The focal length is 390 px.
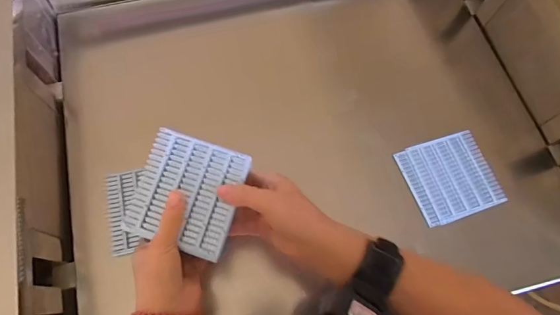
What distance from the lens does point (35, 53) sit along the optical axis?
1.733 ft

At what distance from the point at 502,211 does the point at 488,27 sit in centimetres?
30.2

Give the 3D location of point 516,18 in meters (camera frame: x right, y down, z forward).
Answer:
(0.343, -0.205, 0.595)

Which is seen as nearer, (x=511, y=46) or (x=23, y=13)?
(x=23, y=13)

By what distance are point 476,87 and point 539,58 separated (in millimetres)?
131

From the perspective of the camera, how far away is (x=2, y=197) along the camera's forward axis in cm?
40.3

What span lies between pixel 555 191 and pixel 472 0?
0.333 m

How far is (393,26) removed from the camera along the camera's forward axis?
0.893 meters

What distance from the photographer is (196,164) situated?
41.3 centimetres

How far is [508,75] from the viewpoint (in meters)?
0.639

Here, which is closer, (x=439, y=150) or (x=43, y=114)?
(x=43, y=114)

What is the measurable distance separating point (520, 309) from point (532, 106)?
14.44 inches

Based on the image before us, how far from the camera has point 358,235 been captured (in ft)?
1.289

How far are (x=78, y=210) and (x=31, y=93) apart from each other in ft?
0.626

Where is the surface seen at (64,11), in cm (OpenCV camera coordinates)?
(-37.2, -25.1, 64.5)

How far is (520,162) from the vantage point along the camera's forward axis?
64.1 centimetres

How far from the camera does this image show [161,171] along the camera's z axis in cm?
40.6

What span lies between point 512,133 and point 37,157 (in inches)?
27.43

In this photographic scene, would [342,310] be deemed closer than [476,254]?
Yes

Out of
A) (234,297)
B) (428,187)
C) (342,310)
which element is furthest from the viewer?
(234,297)

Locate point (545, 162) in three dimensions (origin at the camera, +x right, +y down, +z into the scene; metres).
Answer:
(0.389, 0.007, 0.607)

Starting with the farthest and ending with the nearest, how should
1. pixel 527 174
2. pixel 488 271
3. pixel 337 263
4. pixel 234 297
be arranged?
pixel 234 297
pixel 488 271
pixel 527 174
pixel 337 263

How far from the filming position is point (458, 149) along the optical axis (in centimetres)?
58.7
